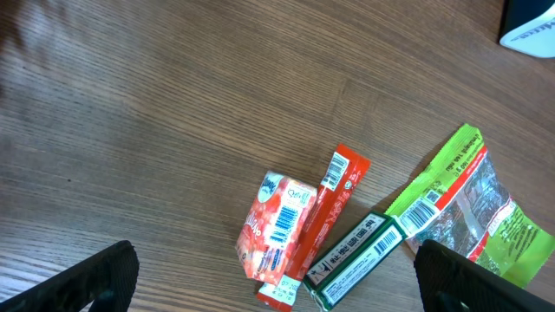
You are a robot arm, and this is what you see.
From the end effector fingertips to the red stick packet at x=349, y=165 it is 173 mm.
